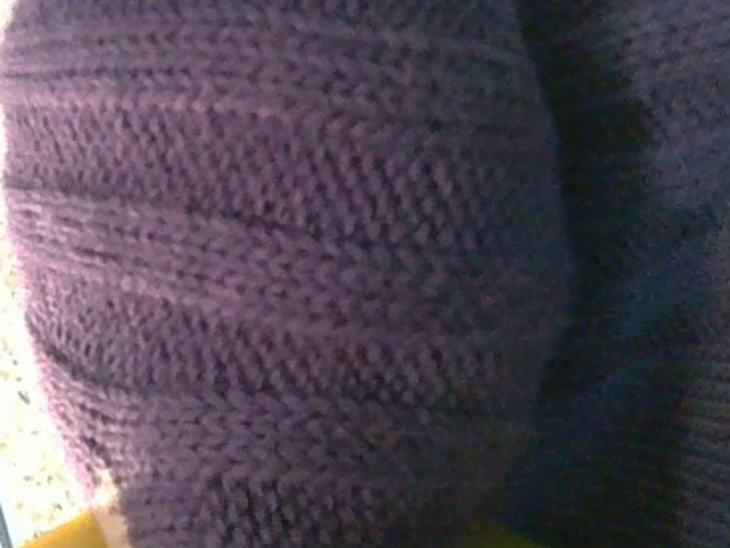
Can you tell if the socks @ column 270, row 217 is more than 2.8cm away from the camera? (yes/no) yes
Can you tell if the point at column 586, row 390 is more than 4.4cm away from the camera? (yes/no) yes
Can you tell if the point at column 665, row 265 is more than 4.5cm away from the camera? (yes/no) yes
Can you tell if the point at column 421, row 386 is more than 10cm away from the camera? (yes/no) no
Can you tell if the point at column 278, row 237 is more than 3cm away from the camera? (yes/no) yes
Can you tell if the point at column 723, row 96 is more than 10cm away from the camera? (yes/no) no
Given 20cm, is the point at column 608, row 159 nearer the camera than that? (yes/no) yes
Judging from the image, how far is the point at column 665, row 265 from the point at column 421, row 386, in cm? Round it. approx 4cm
